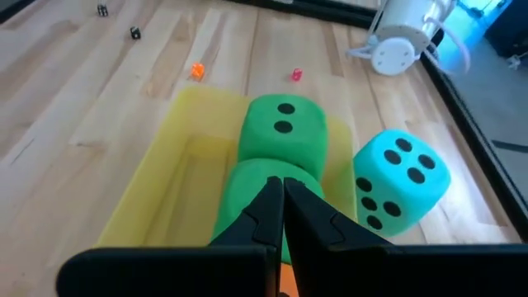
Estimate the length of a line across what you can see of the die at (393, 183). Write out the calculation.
True size ≈ 8.0 cm
Edge pixels: (360, 150), (424, 215)
Size in the image = √((424 − 360)² + (215 − 150)²) = 91 px
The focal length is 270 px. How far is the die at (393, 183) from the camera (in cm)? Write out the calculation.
Depth = focal length × true size ÷ size in the image = 270 × 8.0 ÷ 91 = 23.7 cm
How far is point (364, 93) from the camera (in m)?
0.450
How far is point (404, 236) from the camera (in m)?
0.295
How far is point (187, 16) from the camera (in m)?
0.507
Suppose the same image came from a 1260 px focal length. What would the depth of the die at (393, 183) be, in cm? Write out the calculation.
Depth = focal length × true size ÷ size in the image = 1260 × 8.0 ÷ 91 = 110.8 cm
